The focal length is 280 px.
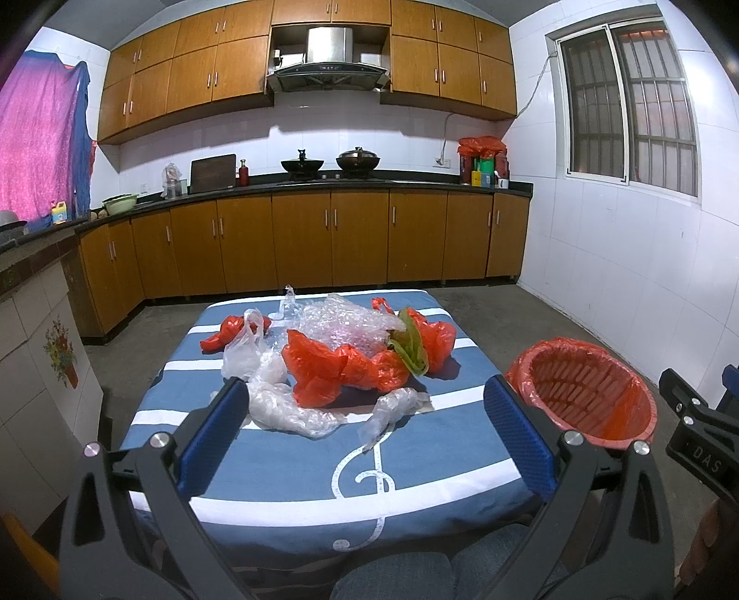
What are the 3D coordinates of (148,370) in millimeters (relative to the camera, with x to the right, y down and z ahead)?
(-1127, 351, 1096)

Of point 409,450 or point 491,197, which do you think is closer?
point 409,450

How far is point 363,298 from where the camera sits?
675 millimetres

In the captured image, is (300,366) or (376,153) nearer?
(300,366)

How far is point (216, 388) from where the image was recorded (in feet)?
1.193

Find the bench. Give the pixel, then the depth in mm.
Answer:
[259, 466], 249 mm

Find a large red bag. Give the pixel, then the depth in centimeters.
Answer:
(342, 366), 32.5 centimeters

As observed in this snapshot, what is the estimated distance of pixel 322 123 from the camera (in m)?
1.960

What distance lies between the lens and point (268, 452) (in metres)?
0.270

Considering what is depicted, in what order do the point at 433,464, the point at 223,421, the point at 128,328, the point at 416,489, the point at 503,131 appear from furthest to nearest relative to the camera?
the point at 503,131 > the point at 128,328 > the point at 433,464 > the point at 416,489 > the point at 223,421

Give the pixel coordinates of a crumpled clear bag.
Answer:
[287,406]

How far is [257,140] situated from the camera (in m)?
1.920

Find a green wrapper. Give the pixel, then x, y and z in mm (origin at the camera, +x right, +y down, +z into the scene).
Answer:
(410, 348), at (52, 56, 340)

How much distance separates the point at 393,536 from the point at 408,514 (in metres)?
0.027

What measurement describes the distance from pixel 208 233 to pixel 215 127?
3.426ft

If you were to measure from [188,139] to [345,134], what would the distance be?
1.389m

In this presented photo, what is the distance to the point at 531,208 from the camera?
192.4 cm

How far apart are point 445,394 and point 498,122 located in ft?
8.979

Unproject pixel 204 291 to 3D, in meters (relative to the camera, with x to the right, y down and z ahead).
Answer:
(-1.171, -0.071, 1.792)

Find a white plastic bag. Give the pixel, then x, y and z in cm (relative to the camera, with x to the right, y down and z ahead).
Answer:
[240, 353], at (-17.7, 7.1, 36.1)

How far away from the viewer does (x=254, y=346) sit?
14.42 inches

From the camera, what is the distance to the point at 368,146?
2.102m

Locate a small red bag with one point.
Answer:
[220,333]
